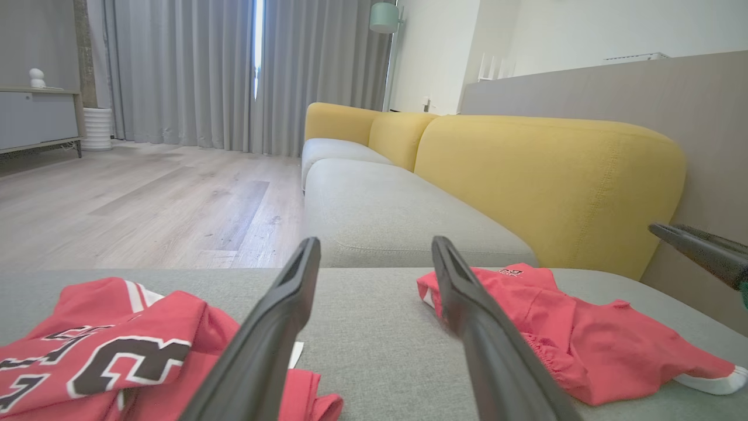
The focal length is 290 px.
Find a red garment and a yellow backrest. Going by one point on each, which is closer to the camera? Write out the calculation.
Red garment: at (125, 340), depth ~ 17.3 cm
Yellow backrest: at (575, 180), depth ~ 69.1 cm
Comparison: 17.3 < 69.1
Closer to the camera: red garment
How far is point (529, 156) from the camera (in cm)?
83.7
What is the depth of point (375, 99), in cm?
345.5
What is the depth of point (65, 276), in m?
0.32
